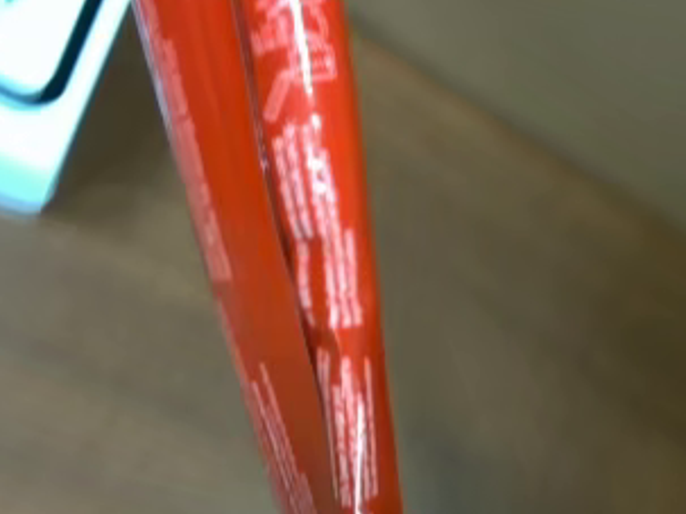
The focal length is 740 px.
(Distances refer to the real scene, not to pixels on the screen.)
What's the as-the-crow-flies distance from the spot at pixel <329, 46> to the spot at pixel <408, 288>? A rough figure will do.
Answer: 13 in
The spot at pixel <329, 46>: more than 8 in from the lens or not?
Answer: Nope
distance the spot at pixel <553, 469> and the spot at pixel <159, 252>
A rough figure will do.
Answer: 10 in
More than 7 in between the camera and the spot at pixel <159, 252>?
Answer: Yep
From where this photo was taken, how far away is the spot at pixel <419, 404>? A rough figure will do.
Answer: 16 in
